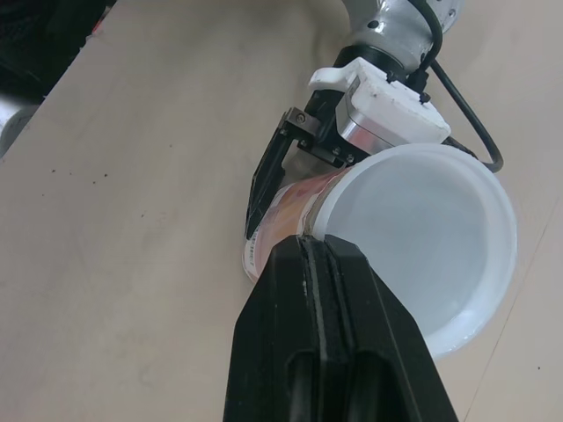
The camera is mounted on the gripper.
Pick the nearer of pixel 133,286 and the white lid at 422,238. the white lid at 422,238
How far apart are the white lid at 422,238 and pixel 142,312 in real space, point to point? 7.1 inches
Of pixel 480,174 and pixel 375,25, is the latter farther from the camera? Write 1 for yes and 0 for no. 1
